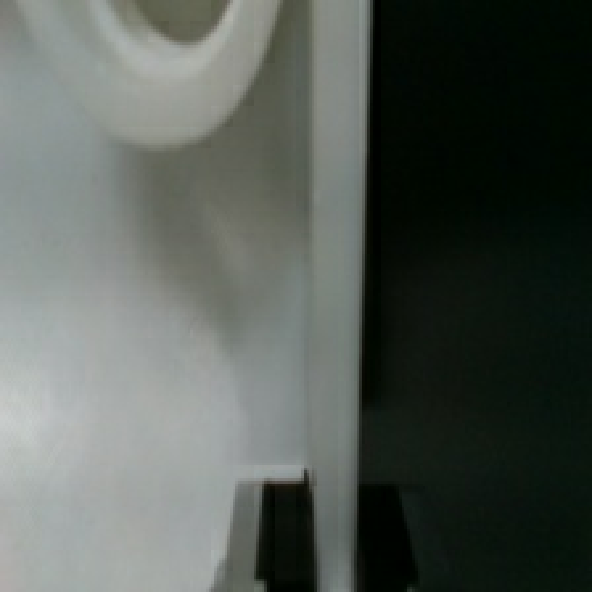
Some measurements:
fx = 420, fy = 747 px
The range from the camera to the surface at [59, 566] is one hundred eighteen millimetres.
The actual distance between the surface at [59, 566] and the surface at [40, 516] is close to ten millimetres.
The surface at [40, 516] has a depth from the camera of one hundred fifteen millimetres.
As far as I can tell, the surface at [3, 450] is one hundred ten millimetres from the camera.
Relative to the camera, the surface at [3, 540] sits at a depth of one hundred sixteen millimetres.
